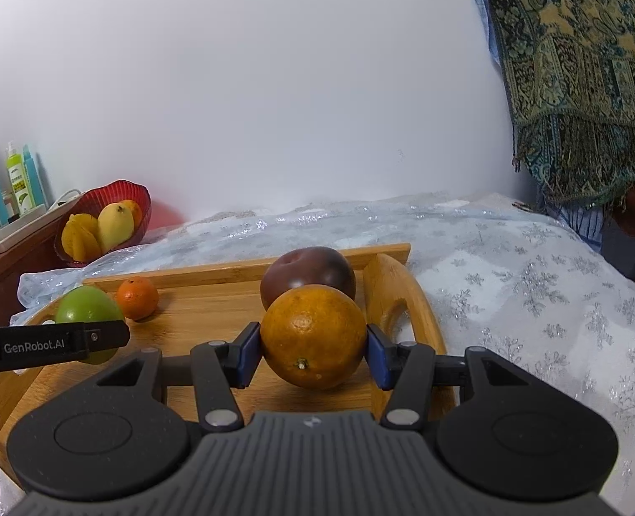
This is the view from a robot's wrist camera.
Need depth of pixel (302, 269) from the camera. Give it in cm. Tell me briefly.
Pixel (302, 269) appears at a camera distance of 19.9 cm.
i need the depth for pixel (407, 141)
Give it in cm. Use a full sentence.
From the look of it, pixel (407, 141) is 52.4 cm from the camera.
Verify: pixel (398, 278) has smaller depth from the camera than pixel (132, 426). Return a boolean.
false
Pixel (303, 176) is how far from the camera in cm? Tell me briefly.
The depth of pixel (303, 176) is 57.4 cm.
